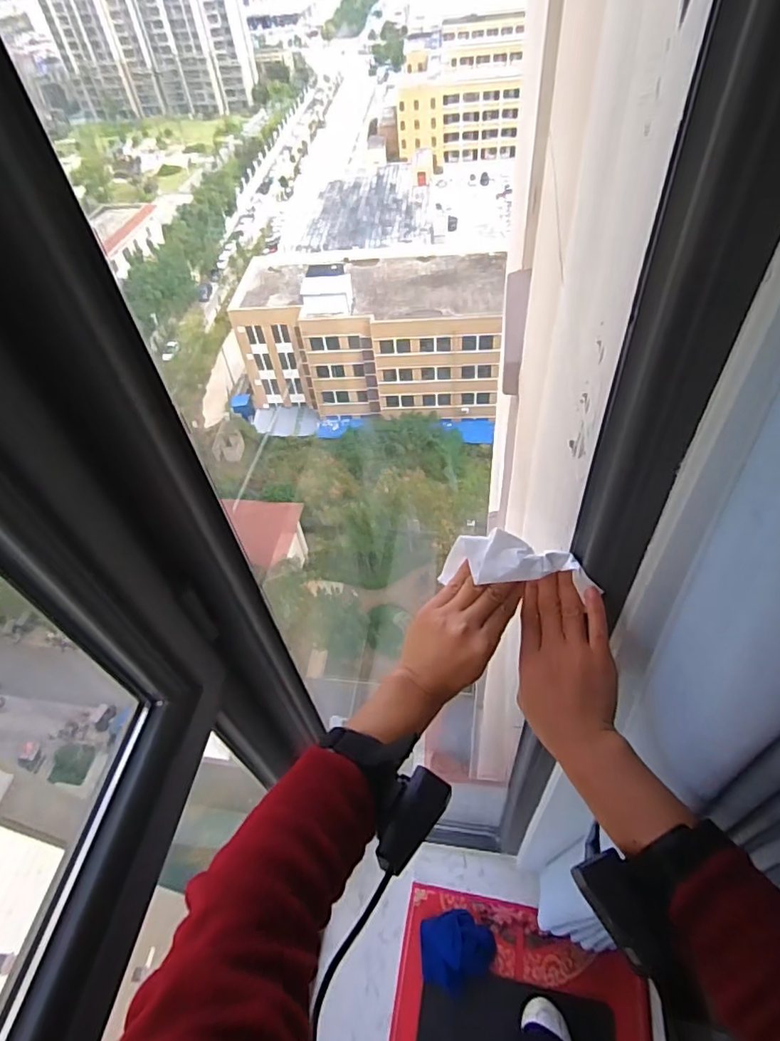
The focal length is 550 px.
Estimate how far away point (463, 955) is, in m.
1.141
